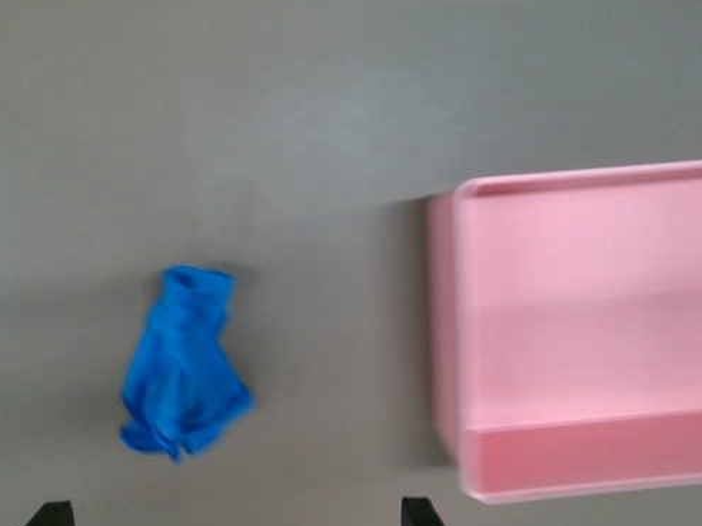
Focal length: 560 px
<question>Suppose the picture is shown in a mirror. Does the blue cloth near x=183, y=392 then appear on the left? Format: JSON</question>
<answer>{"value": "no"}</answer>
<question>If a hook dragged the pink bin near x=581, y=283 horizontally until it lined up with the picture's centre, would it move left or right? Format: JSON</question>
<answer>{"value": "left"}</answer>
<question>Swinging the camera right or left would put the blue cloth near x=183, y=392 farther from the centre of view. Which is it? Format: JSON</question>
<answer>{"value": "right"}</answer>
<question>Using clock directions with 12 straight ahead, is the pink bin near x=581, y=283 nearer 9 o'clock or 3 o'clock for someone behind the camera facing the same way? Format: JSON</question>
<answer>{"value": "3 o'clock"}</answer>
